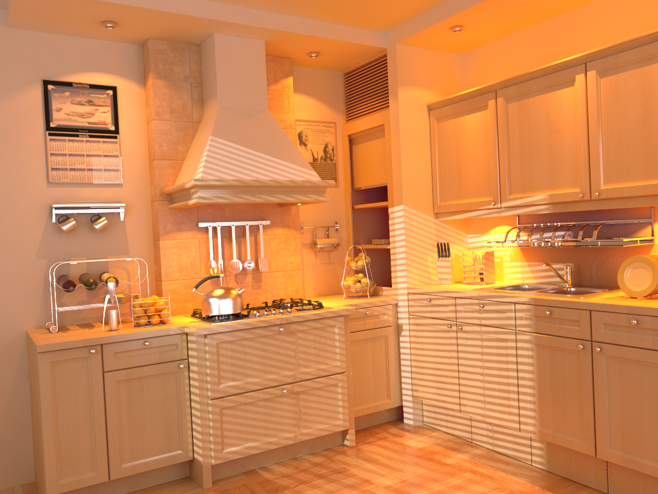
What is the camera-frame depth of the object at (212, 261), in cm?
365.8
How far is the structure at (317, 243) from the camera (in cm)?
427.3
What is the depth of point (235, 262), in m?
3.738
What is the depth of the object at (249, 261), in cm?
381.2
